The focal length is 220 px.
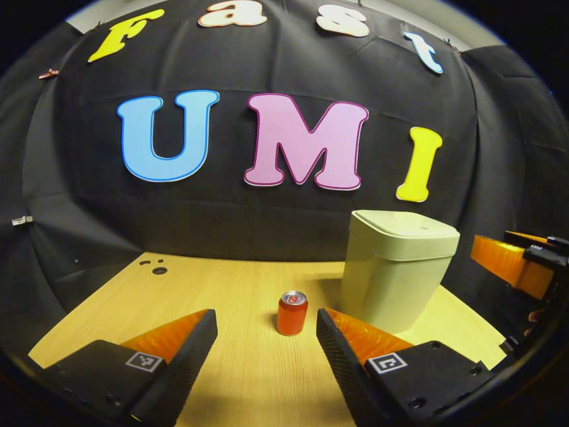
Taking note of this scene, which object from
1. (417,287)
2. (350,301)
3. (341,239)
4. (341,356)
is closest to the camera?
(341,356)

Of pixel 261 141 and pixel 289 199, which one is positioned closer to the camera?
pixel 261 141

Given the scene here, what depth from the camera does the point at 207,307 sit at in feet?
1.524

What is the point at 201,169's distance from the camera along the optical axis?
1.940 feet

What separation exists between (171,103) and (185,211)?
40.2 cm

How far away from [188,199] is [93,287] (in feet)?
1.980

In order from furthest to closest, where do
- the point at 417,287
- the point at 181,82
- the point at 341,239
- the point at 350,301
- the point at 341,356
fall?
the point at 341,239
the point at 181,82
the point at 350,301
the point at 417,287
the point at 341,356

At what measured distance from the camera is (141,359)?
5.7 cm

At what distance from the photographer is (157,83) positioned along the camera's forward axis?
463mm

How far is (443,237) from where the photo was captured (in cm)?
28.8

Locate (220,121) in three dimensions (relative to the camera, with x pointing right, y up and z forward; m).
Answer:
(-0.182, 0.310, 0.552)

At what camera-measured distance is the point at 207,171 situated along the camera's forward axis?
1.953 ft

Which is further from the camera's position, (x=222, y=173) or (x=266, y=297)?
(x=222, y=173)

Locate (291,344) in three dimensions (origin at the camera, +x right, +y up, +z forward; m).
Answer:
(0.022, -0.313, 0.373)

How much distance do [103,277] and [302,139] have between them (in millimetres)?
943

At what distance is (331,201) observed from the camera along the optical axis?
660 millimetres

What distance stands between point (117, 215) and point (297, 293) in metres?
0.674

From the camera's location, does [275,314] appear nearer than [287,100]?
Yes

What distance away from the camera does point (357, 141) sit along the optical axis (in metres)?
0.597

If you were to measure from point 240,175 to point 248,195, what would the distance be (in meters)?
0.076

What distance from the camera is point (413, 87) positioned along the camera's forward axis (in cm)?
51.0

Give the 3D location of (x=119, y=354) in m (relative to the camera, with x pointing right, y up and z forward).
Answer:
(-0.074, -0.075, 0.054)

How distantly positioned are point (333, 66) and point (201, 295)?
878 mm
